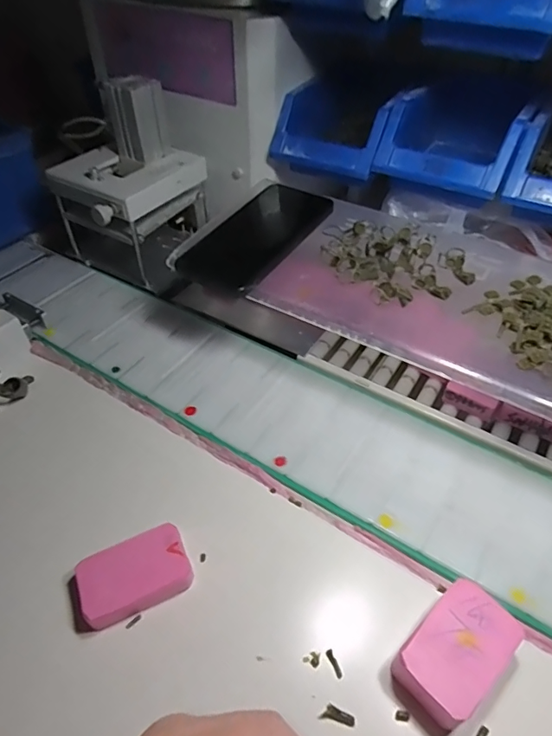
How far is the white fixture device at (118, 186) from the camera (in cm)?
55.0
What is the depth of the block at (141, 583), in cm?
32.8
